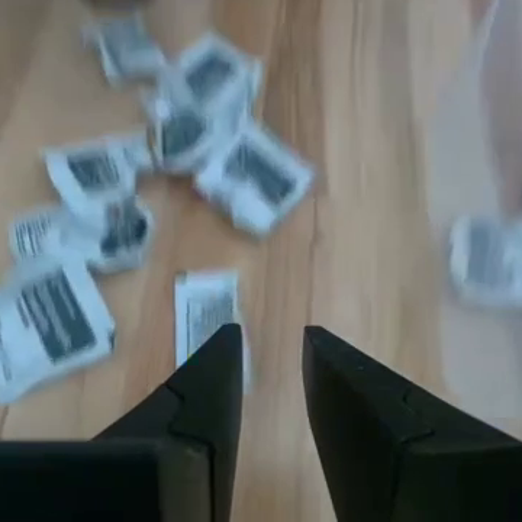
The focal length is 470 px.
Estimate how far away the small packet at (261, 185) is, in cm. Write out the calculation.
Real span ≈ 4.9 cm
Edge pixels: (220, 147), (290, 211)
Span in pixels = sqrt((290 - 220)^2 + (211 - 147)^2) = 95 px
Distance from the camera = focal length * real span / span in pixels = 470 * 4.9 / 95 = 24.2 cm
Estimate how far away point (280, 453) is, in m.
0.19
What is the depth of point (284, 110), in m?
0.27
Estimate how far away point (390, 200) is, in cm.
24.9
